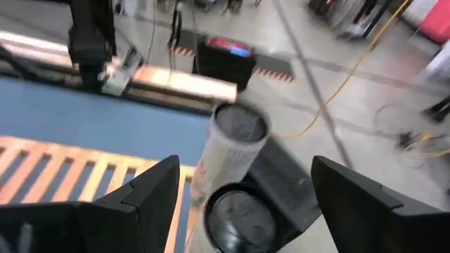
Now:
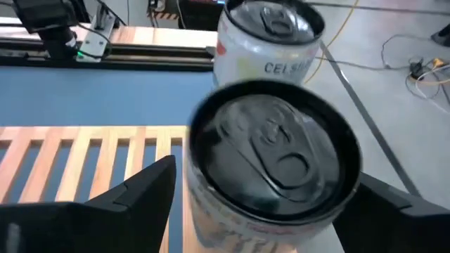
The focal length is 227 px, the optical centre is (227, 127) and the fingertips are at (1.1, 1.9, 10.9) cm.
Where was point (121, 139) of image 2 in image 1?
[130, 167]
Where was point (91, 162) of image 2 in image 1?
[104, 182]
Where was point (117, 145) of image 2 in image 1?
[126, 172]
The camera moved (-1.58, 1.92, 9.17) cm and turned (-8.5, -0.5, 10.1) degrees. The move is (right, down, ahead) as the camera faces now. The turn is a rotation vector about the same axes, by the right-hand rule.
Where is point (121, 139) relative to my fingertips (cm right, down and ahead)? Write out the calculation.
Same point in image 1: (130, 167)
Lens distortion: small
Corrected for the turn = (130, 167) rotated by (8.5, 0.5, -10.1) degrees = (140, 149)
Disparity in x = 140 - 121 = 19 px
Pixels from centre = 140 - 227 = -87 px
Depth = (focal length * move right - pixels from centre * move ahead) / disparity = (227 * (-1.58) - (-87) * 9.17) / 19 = (-358.66 - (-797.79)) / 19 = 439.13 / 19 = 23.1 cm
Right of the camera = (x - centre x) * depth / focal length = (121 - 227) * 23.1 / 227 = -10.8 cm
Down from the camera = (y - centre y) * depth / focal length = (139 - 127) * 23.1 / 227 = 1.2 cm
From the fingertips = (right, down, depth) - fingertips = (-10.8, 1.2, 23.1) - (1.1, 1.9, 10.9) = (-11.9, -0.7, 12.2) cm
Is that point where the fingertips would close? no
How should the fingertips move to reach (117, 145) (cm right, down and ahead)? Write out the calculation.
Same point in image 1: (126, 172)
Lens distortion: small
Corrected for the turn = (126, 172) rotated by (8.5, 0.5, -10.1) degrees = (137, 154)
Disparity in x = 137 - 117 = 20 px
Pixels from centre = 137 - 227 = -90 px
Depth = (focal length * move right - pixels from centre * move ahead) / disparity = (227 * (-1.58) - (-90) * 9.17) / 20 = (-358.66 - (-825.3)) / 20 = 466.64 / 20 = 23.3 cm
Right of the camera = (x - centre x) * depth / focal length = (117 - 227) * 23.3 / 227 = -11.3 cm
Down from the camera = (y - centre y) * depth / focal length = (145 - 127) * 23.3 / 227 = 1.8 cm
From the fingertips = (right, down, depth) - fingertips = (-11.3, 1.8, 23.3) - (1.1, 1.9, 10.9) = (-12.4, -0.1, 12.4) cm
Is that point where the fingertips would close? no
